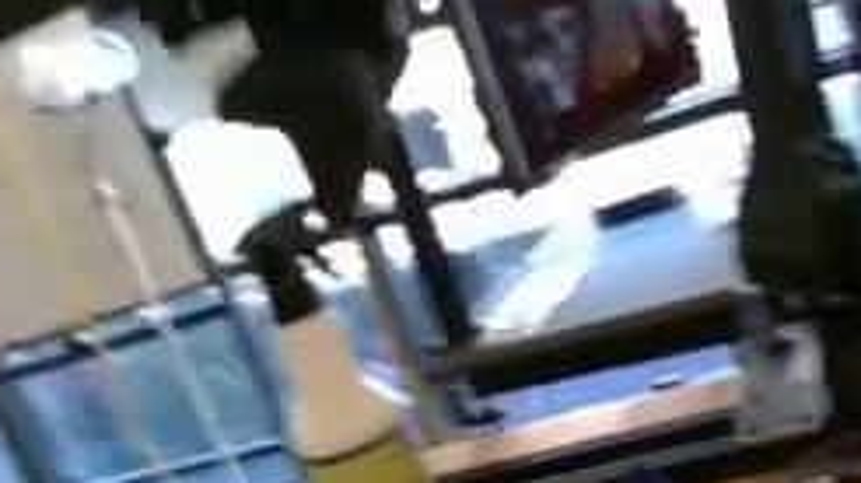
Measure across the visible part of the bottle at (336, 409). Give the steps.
Real size ≈ 6.0 cm
Endpoints: (291, 429), (384, 389)
Size in pixels = sqrt((384 - 291)^2 + (429 - 389)^2) = 101 px
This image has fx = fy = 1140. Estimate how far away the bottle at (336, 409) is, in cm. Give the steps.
Distance from the camera = focal length * real size / size in pixels = 1140 * 6.0 / 101 = 67.7 cm
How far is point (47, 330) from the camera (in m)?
3.80
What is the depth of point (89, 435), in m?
3.94
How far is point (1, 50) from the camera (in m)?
3.46
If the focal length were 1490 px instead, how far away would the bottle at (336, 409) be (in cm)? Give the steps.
Distance from the camera = focal length * real size / size in pixels = 1490 * 6.0 / 101 = 88.5 cm
